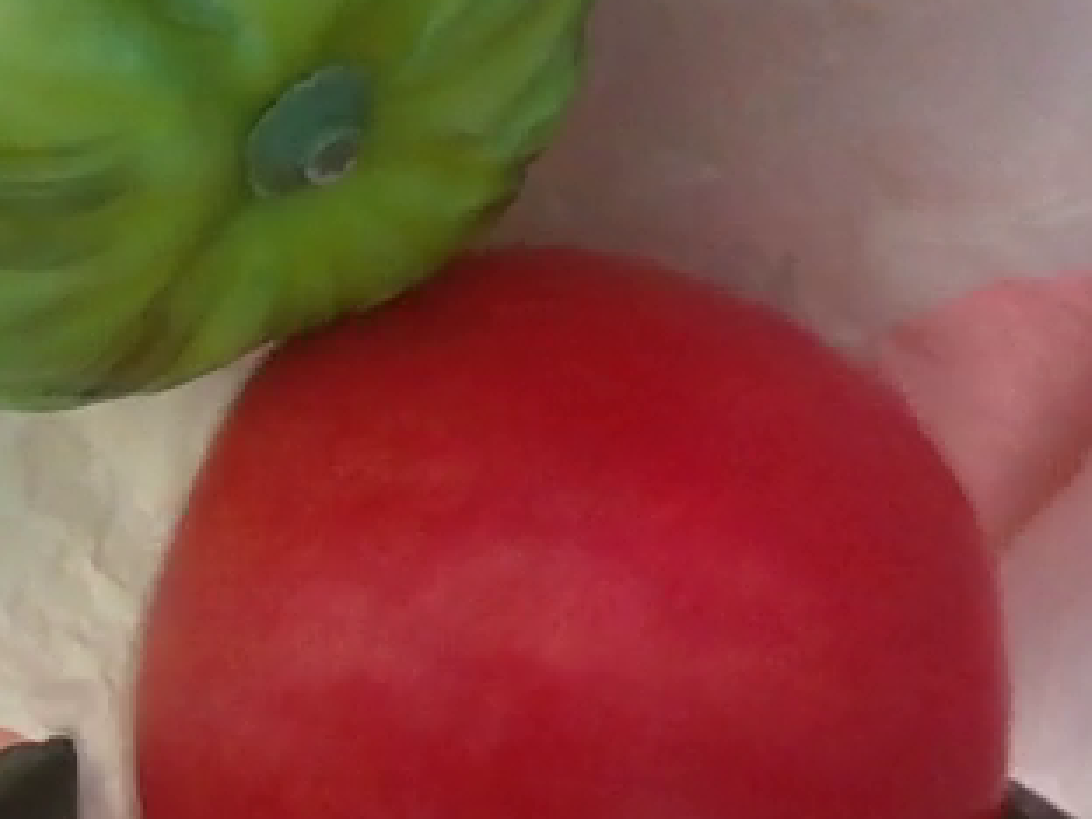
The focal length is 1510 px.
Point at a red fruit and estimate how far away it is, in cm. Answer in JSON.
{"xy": [568, 708], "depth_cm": 10.3}
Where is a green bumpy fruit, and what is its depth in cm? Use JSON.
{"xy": [1, 5], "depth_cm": 7.9}
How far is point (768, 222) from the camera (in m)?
0.15
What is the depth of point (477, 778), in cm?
10.5
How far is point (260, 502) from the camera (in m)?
0.11
